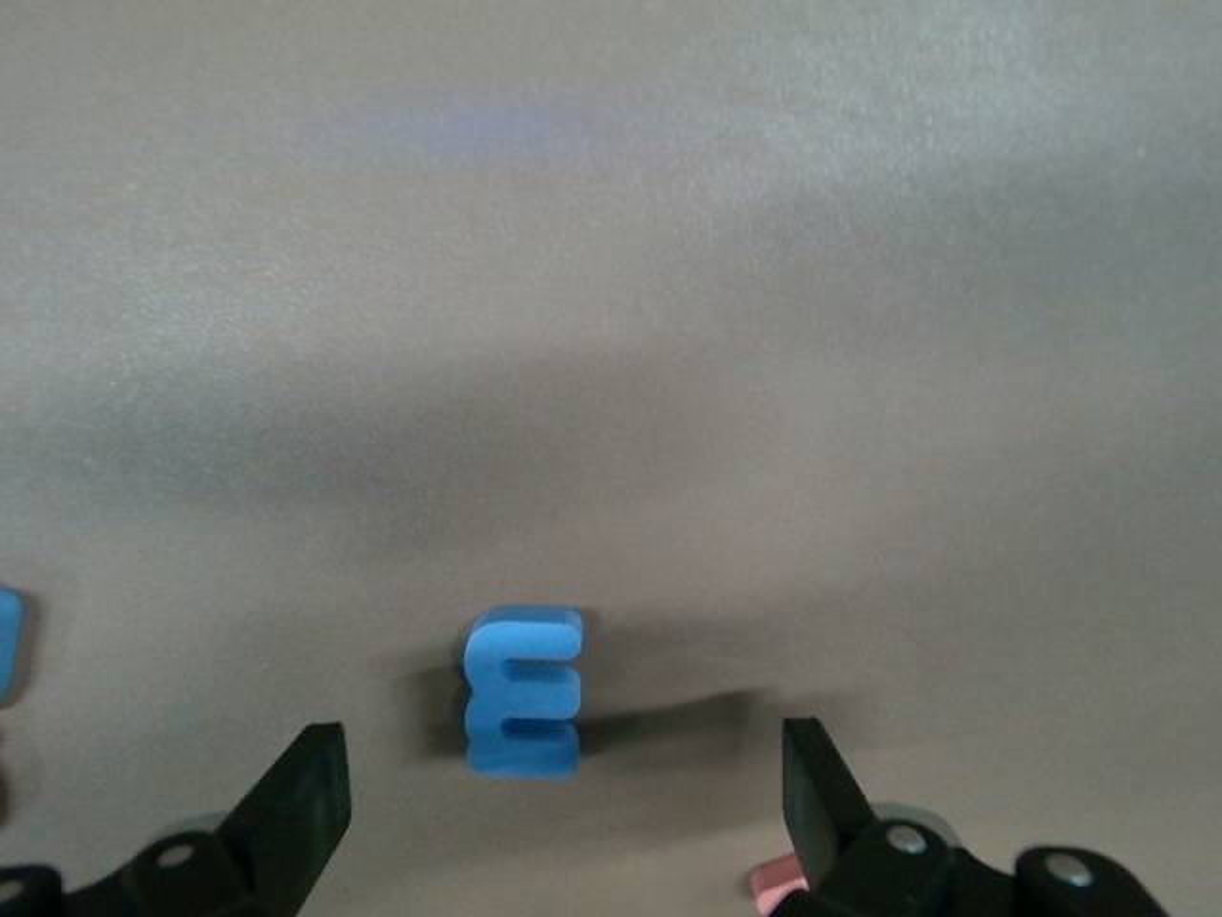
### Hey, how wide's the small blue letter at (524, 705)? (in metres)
~0.022 m

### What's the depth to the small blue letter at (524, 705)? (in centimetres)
~15.5 cm

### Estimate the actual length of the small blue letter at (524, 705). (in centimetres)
~3.7 cm

